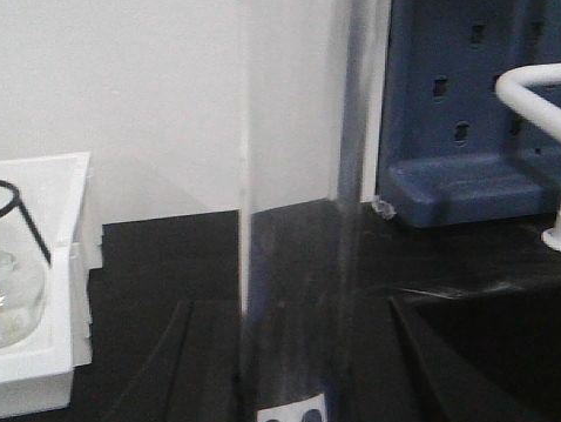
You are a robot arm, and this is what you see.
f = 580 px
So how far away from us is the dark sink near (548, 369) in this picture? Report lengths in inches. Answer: 23.6 inches.
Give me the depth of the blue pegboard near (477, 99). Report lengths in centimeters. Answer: Estimated at 65.2 centimeters.
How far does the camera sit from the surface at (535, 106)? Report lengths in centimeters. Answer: Roughly 43.3 centimeters.
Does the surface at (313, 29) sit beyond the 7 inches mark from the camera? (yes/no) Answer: No
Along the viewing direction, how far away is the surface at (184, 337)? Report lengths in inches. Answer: Roughly 3.9 inches from the viewpoint.
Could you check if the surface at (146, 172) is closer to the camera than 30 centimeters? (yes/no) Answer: No
